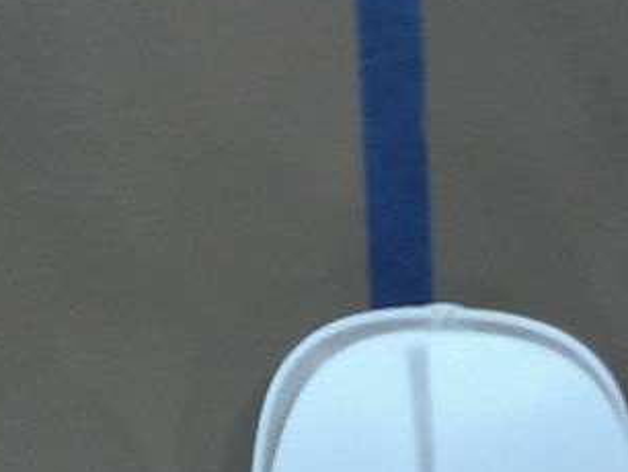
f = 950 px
Q1. Guess how far pixel 3,191 is from the lens. Measure in inches.
A1. 6.5 in

Q2. Tell me the distance from the camera to pixel 538,101. Measure in inches.
A2. 5.8 in

Q3. Is pixel 302,187 at less than 11 in from the camera?
A3. yes

Q4. What is the distance between the camera and pixel 300,48? Measure in inches.
A4. 6.0 in

Q5. What depth does the camera see pixel 234,200 at? Measure in inches.
A5. 6.2 in

Q6. If I'm looking through this camera, how far away is pixel 253,113? Measure in inches.
A6. 6.1 in

Q7. Need depth of pixel 429,288 from the camera. Measure in inches.
A7. 6.1 in

